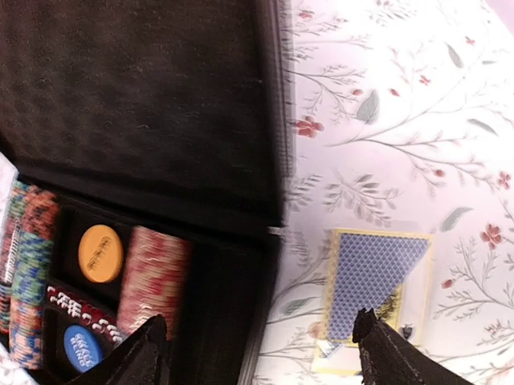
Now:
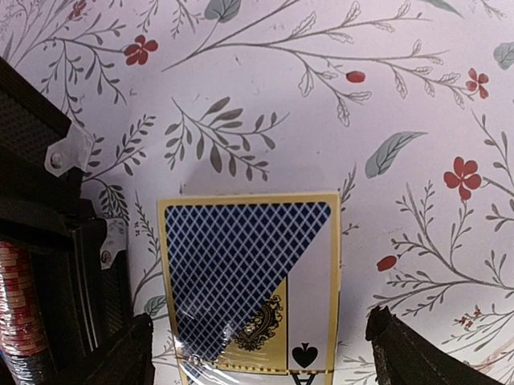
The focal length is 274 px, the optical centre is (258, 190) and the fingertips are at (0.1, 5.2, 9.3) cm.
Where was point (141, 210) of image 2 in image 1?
[302, 236]
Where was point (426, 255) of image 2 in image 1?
[469, 281]
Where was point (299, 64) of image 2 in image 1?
[410, 161]
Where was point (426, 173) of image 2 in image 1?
[472, 232]
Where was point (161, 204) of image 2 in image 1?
[335, 231]
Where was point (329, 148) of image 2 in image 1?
[424, 213]
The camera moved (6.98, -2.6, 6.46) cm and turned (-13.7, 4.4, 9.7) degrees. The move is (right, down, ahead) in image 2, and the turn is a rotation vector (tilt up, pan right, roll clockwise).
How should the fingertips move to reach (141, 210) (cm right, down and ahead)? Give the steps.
Same point in image 1: (302, 236)
Lens distortion: small
Without the rotation = (302, 236) rotated by (13.7, -4.4, -9.7) degrees = (282, 164)
Disparity in x = 282 - 141 = 141 px
Pixels from centre = 282 - 258 = 24 px
Depth = (focal length · move right - pixels from centre · move ahead) / disparity = (274 · 6.98 - 24 · 6.46) / 141 = (1912.52 - 155.04) / 141 = 1757.48 / 141 = 12.5 cm
Right of the camera ≈ -5.7 cm
Down from the camera ≈ 1.0 cm
Offset = (right, down, depth) - fingertips = (-5.7, 1.0, 12.5) - (0.1, 5.2, 9.3) = (-5.8, -4.2, 3.2) cm
Between the fingers? no
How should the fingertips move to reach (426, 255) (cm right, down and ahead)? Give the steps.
Same point in image 1: (469, 281)
Lens distortion: too large to triangulate
Estimated depth ≈ 9.9 cm
Right of the camera ≈ 7.1 cm
Down from the camera ≈ 2.8 cm
Offset = (right, down, depth) - fingertips = (7.1, 2.8, 9.9) - (0.1, 5.2, 9.3) = (7.0, -2.4, 0.6) cm
Between the fingers? no
